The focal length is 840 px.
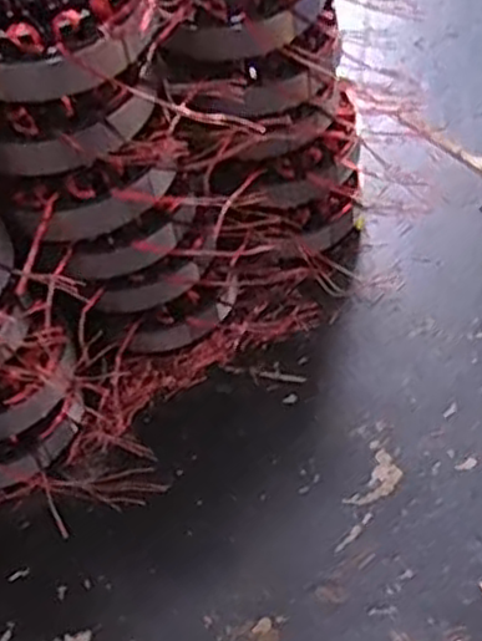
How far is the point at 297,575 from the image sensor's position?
36.6cm

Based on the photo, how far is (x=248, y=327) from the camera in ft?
1.514

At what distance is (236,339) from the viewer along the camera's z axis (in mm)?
460

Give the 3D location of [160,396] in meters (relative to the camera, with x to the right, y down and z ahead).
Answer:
(-0.042, 0.040, 0.440)

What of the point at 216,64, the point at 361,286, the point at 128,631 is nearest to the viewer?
the point at 128,631

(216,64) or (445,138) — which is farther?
(445,138)

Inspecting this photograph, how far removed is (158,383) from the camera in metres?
0.445

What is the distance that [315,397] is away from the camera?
43.2 cm

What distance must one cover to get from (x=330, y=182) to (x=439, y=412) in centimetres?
13.5

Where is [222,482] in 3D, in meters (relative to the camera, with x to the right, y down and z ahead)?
(-0.009, 0.079, 0.404)

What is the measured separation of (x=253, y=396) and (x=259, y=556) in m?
0.092

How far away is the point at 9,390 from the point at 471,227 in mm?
281

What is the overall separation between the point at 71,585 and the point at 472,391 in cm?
21.9

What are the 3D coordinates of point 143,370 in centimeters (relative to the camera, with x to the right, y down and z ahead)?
(-5.1, 2.8, 45.3)

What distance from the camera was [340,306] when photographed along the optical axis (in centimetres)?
47.1

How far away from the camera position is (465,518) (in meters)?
0.377

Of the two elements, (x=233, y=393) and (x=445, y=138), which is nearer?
(x=233, y=393)

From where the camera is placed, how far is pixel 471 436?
16.03 inches

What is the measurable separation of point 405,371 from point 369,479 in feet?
0.221

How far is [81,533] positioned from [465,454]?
0.188m

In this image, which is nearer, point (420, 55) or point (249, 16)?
point (249, 16)

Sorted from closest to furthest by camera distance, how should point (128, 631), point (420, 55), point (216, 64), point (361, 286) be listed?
point (128, 631)
point (216, 64)
point (361, 286)
point (420, 55)

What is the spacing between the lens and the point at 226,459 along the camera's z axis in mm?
412
